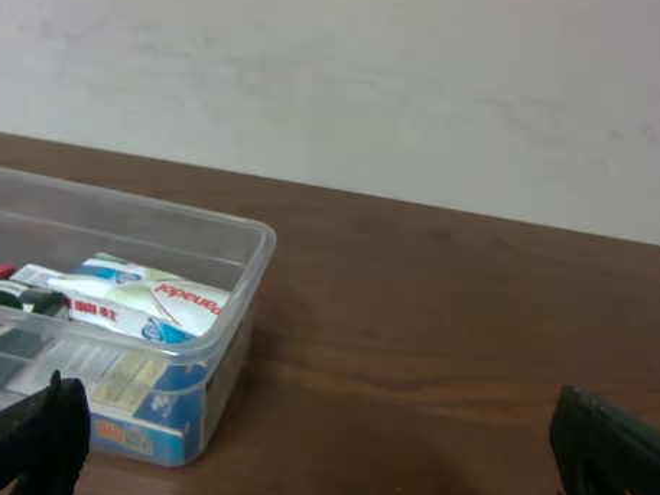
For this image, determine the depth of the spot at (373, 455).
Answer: ~284 millimetres
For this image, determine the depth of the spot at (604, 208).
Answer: ~590 millimetres
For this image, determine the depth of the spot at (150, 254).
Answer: ~338 millimetres
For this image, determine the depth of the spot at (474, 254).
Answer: ~524 millimetres
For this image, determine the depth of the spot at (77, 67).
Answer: ~566 millimetres
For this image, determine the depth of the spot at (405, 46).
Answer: ~524 millimetres
